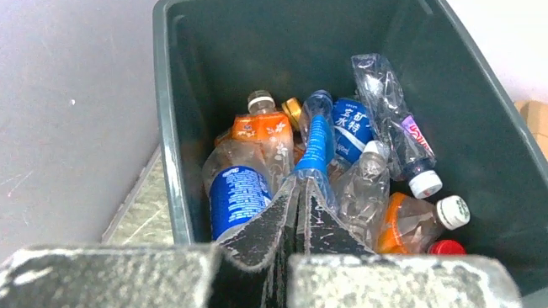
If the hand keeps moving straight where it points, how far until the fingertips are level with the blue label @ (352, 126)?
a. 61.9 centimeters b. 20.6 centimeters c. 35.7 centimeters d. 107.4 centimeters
b
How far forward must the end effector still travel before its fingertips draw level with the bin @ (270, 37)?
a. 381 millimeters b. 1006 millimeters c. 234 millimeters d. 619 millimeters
c
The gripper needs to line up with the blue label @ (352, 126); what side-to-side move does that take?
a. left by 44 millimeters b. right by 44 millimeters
b
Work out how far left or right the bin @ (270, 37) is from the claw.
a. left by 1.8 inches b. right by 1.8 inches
a
